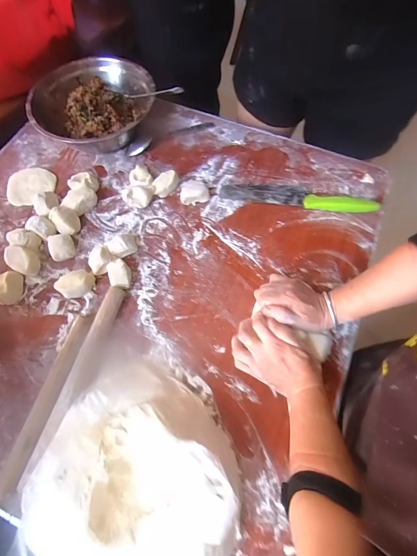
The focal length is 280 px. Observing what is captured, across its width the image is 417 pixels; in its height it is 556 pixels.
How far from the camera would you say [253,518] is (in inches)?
14.23

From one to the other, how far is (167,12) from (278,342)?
0.739 meters

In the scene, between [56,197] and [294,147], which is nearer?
[56,197]

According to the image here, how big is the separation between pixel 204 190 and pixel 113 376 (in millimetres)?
348

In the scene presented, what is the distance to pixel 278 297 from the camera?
1.252 ft

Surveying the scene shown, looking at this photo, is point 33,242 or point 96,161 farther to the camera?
point 96,161

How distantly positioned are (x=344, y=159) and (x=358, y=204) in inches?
5.01

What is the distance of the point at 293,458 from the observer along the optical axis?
28.6 cm

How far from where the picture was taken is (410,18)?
0.378 metres

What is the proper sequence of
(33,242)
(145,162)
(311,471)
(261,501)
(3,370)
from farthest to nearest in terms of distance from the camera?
1. (145,162)
2. (33,242)
3. (3,370)
4. (261,501)
5. (311,471)

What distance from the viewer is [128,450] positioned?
352 mm

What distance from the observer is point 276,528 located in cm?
35.9

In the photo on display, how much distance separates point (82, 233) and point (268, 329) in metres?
0.367

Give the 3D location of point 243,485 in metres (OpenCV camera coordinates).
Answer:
(0.046, 0.278, 0.374)

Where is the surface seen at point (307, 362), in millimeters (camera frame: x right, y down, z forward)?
(126, 107, 355)

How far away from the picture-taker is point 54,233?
0.494 metres

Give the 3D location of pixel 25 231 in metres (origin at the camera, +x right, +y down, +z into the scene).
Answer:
(-0.318, -0.081, 0.485)

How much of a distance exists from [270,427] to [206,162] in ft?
1.612

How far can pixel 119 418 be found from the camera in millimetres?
357

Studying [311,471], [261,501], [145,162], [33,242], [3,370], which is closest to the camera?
[311,471]

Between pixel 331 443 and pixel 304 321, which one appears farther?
pixel 304 321

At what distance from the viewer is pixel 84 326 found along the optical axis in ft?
1.364

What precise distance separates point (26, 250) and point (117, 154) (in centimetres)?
26.4
